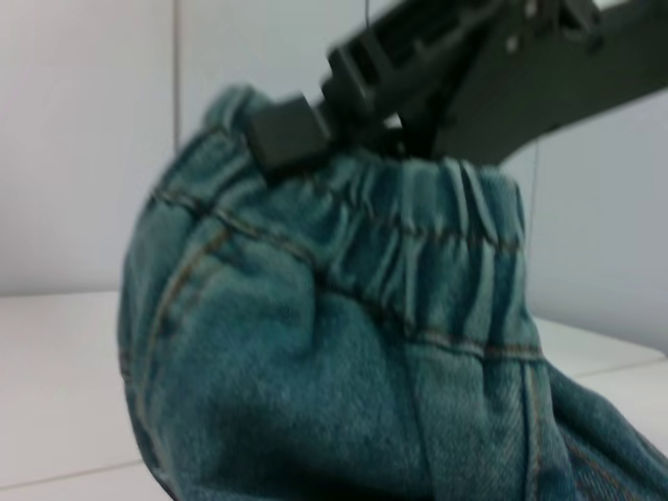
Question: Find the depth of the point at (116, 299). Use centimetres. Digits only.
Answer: 89.1

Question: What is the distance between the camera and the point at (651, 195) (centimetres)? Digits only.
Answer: 77.4

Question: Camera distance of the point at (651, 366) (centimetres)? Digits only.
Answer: 66.1

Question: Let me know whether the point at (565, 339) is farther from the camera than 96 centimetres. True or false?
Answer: false

